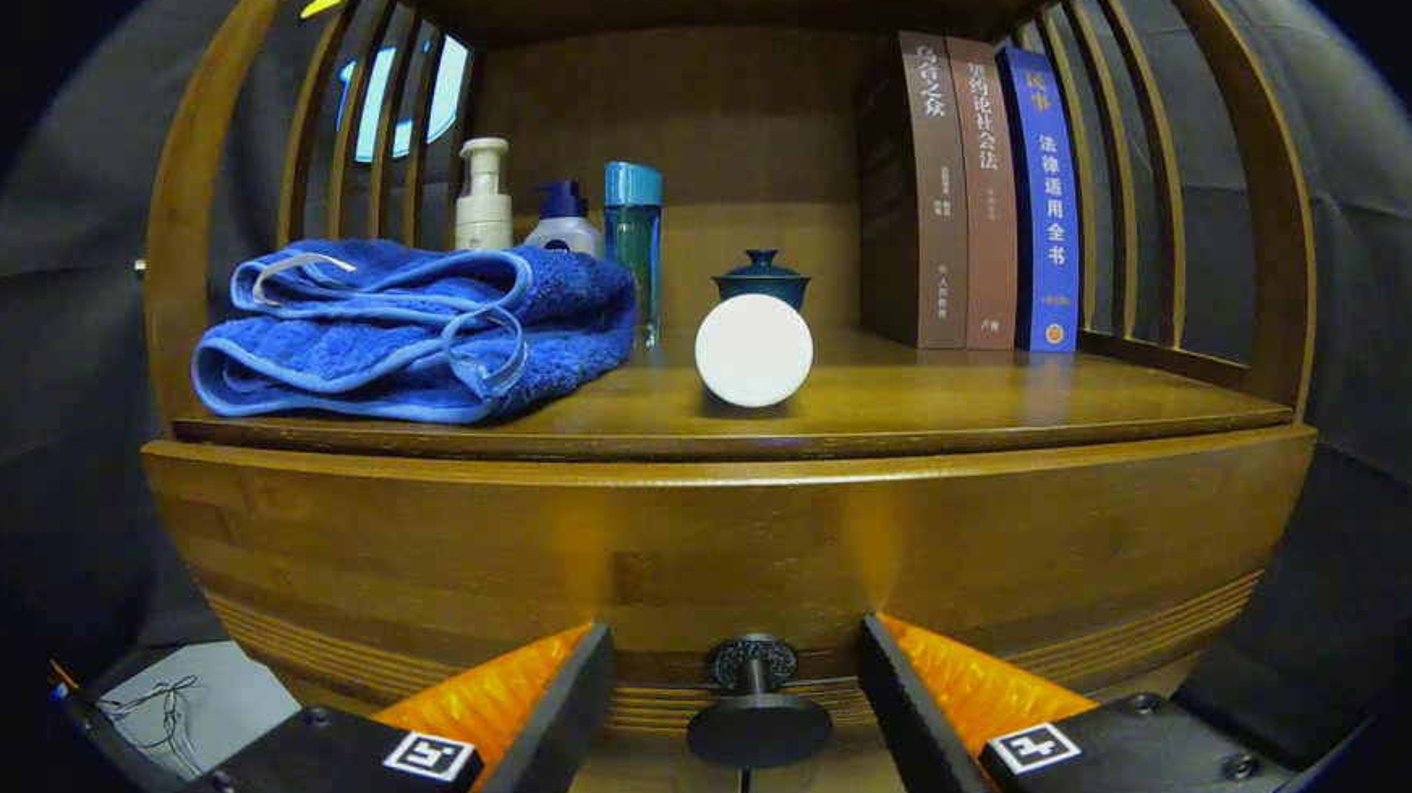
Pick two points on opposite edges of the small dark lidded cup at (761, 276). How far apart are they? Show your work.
Actual span ≈ 5.9 cm
Opposite edges: (727, 271), (809, 283)
Span in pixels = sqrt((809 - 727)^2 + (283 - 271)^2) = 83 px
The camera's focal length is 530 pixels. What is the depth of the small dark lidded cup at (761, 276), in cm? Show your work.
Depth = focal length * actual span / span in pixels = 530 * 5.9 / 83 = 37.7 cm
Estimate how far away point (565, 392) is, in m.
0.19
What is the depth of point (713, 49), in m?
0.40
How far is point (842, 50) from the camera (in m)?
0.40
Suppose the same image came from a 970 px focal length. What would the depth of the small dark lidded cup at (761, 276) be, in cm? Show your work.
Depth = focal length * actual span / span in pixels = 970 * 5.9 / 83 = 69.0 cm
